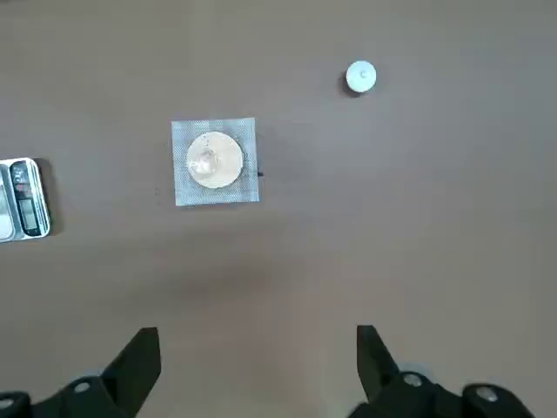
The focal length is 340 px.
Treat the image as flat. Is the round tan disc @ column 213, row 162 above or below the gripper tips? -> The round tan disc @ column 213, row 162 appears above the gripper tips in the image.
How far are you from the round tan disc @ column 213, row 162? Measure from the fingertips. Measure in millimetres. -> 375mm in a straight line.
